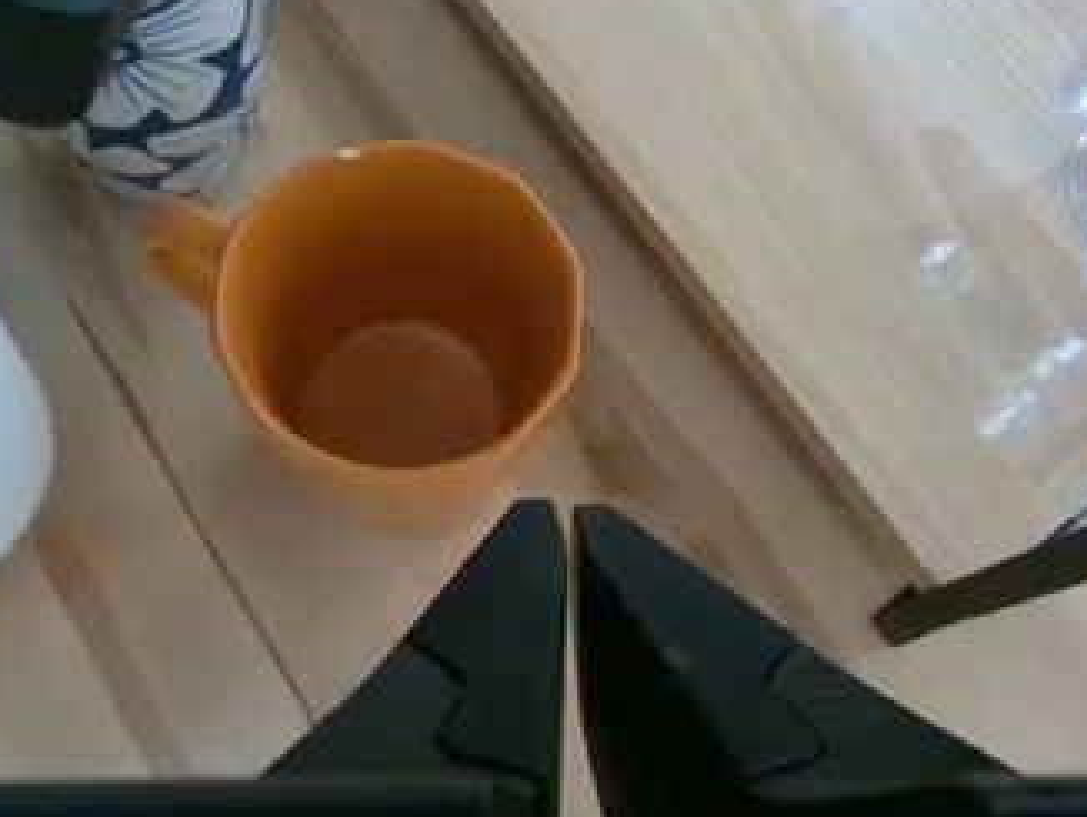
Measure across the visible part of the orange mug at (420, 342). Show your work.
True size ≈ 9.1 cm
Edge pixels: (300, 166), (507, 469)
Apparent size = sqrt((507 - 300)^2 + (469 - 166)^2) = 367 px
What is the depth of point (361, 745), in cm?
6.0
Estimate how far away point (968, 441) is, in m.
0.306
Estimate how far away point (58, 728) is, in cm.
30.6
